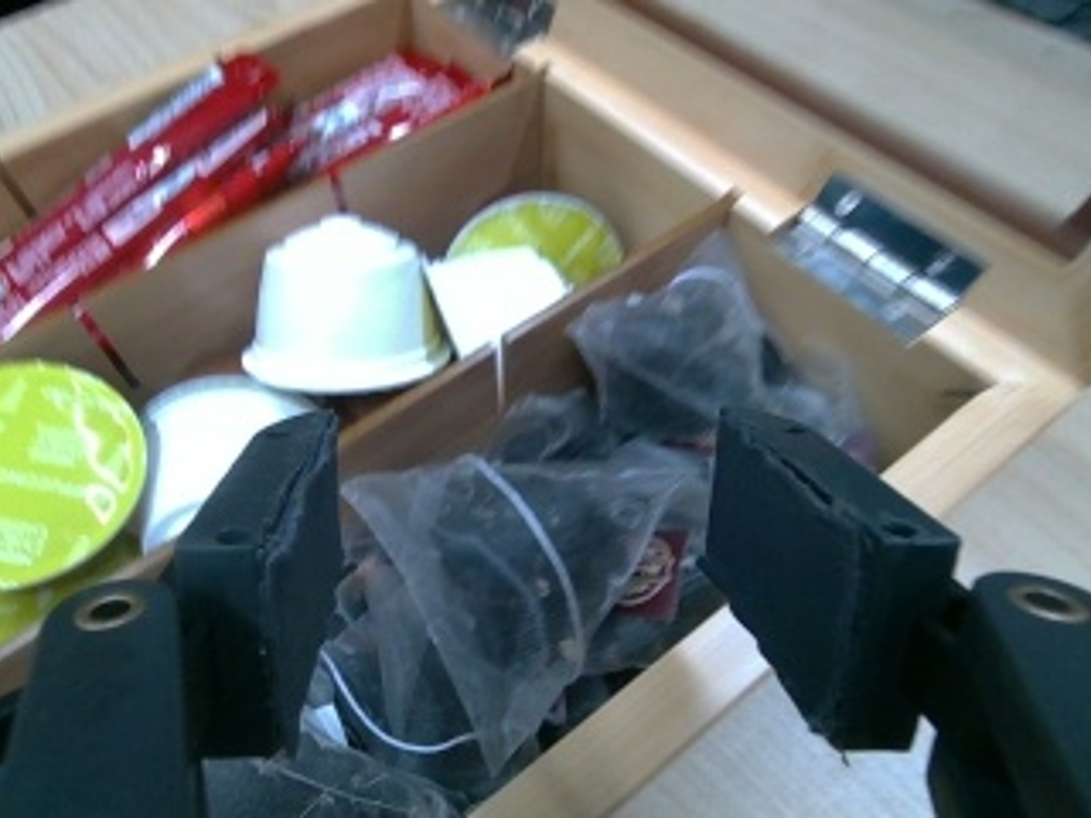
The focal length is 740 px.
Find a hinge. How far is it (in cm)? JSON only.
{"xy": [871, 257], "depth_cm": 16.1}
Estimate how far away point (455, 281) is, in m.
0.180
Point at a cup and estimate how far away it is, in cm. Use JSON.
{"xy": [346, 342], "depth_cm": 17.0}
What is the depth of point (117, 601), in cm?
6.6
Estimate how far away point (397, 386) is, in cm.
17.3
